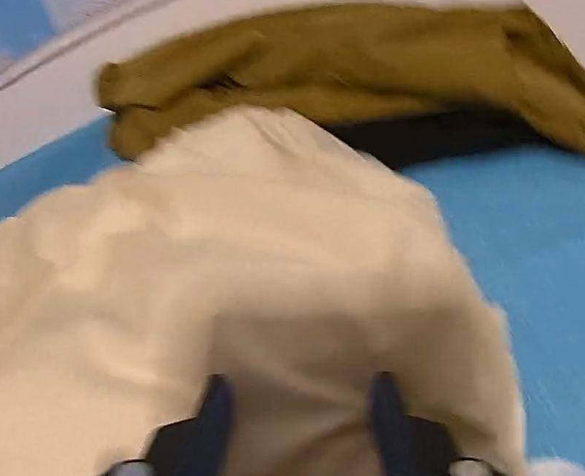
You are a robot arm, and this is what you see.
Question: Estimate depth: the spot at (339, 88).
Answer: 29.7 cm.

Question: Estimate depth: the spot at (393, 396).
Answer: 10.1 cm.

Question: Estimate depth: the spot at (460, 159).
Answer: 26.6 cm.

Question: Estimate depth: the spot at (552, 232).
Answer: 20.6 cm.

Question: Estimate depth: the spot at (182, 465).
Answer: 7.5 cm.

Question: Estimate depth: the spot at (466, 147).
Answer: 26.3 cm.

